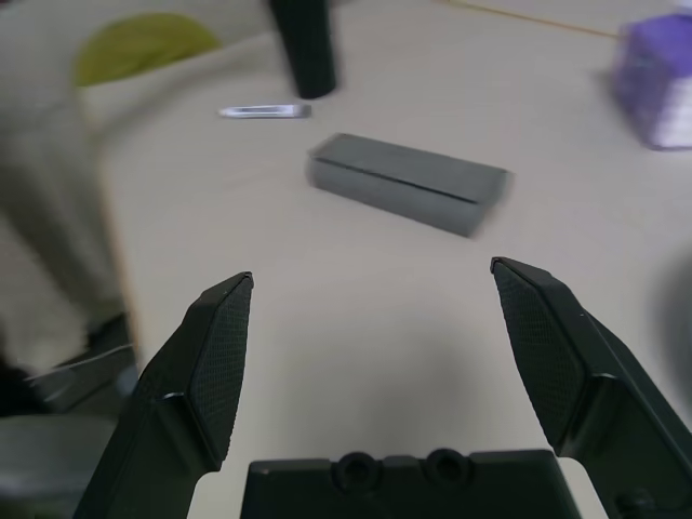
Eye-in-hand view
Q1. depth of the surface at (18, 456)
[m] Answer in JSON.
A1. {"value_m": 0.345}

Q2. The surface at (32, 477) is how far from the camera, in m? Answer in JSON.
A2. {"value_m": 0.332}

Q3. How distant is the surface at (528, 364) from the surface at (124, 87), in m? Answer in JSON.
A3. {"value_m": 0.691}

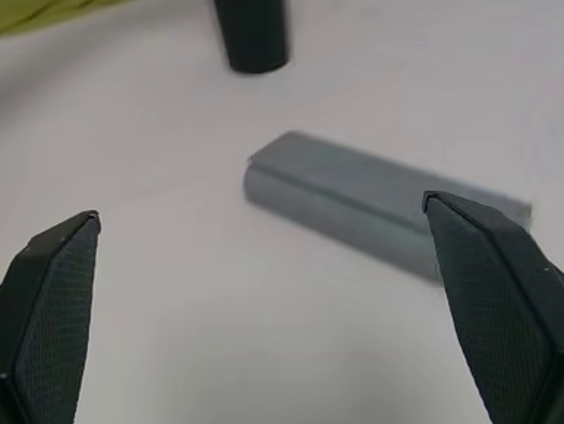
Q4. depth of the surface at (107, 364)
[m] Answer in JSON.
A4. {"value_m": 0.279}

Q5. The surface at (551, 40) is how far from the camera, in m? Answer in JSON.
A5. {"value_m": 0.495}

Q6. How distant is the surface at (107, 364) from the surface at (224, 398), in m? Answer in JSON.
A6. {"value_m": 0.063}

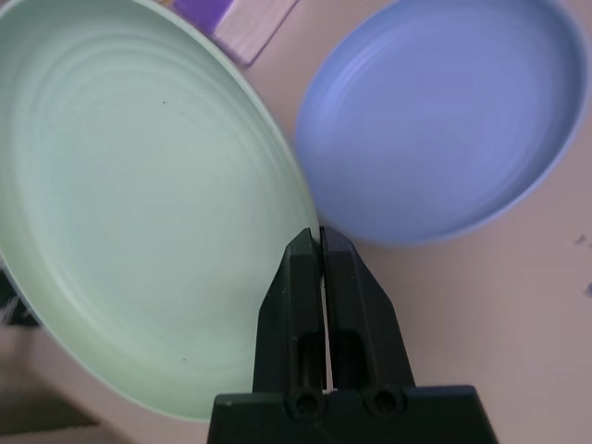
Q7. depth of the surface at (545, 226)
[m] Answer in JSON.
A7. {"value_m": 0.217}

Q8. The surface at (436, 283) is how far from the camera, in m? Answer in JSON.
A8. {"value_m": 0.246}

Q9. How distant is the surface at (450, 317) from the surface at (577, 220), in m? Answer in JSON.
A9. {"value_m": 0.093}

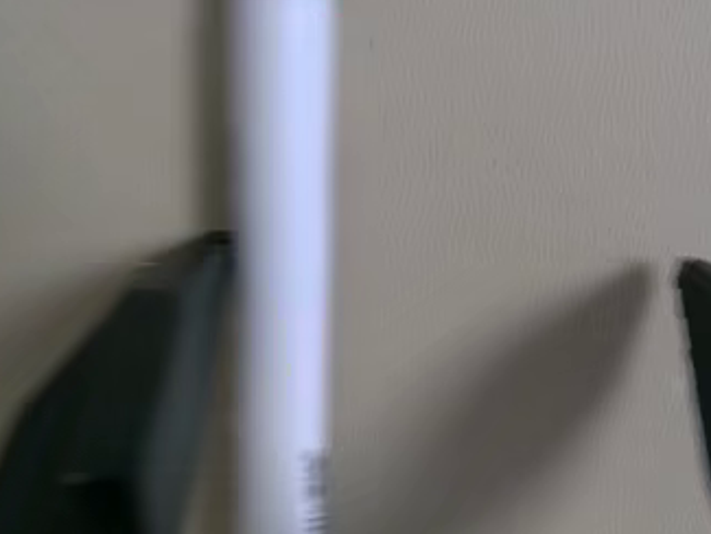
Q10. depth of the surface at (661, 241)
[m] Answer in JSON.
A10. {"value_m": 0.128}

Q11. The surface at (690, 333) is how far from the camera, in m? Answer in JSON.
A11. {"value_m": 0.125}

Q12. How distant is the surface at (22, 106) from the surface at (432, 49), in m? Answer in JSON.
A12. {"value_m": 0.059}

